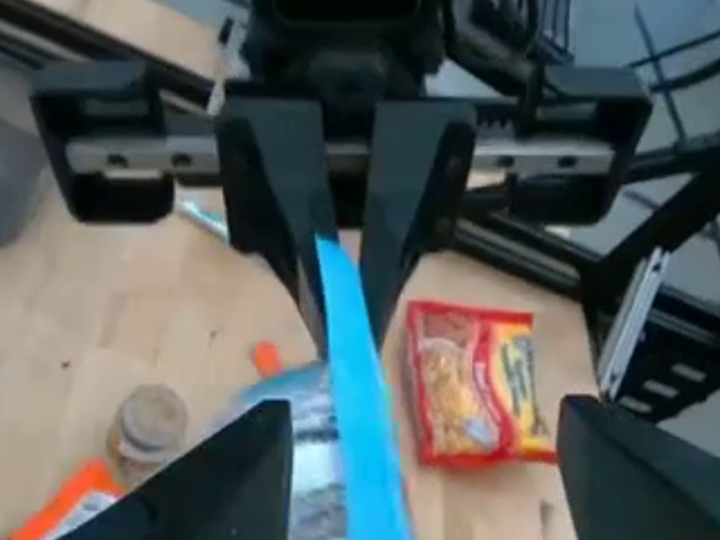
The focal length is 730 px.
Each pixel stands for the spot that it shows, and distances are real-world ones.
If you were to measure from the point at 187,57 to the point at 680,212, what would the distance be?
498mm

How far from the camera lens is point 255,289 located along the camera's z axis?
589 millimetres

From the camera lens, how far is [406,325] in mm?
642

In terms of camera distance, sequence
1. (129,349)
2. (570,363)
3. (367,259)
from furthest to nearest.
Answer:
(570,363) > (129,349) > (367,259)

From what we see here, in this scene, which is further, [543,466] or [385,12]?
[543,466]

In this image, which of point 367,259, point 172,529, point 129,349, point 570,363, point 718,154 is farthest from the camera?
point 570,363

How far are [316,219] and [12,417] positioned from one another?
13.16 inches

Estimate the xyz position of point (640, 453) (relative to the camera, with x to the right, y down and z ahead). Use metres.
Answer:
(0.032, 0.021, 0.083)

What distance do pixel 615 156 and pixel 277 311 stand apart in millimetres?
389

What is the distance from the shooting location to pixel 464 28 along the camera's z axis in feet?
3.02

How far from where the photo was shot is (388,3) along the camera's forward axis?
223mm

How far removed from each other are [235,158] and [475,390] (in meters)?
0.42

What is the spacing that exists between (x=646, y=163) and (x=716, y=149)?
0.189 ft

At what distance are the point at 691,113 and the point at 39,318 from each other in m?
3.75

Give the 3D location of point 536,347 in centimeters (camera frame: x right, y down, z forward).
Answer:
(17.3, 7.7, 71.6)

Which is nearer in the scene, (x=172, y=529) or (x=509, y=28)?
(x=172, y=529)

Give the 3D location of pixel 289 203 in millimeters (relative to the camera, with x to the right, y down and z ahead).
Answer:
(-19, -17, 194)

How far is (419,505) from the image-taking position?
0.54 m

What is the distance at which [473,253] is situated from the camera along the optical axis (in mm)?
748

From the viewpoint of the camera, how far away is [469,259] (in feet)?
2.45

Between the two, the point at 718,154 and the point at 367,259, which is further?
the point at 718,154

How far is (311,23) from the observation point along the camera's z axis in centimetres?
22.8

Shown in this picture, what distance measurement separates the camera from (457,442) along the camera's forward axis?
21.94 inches
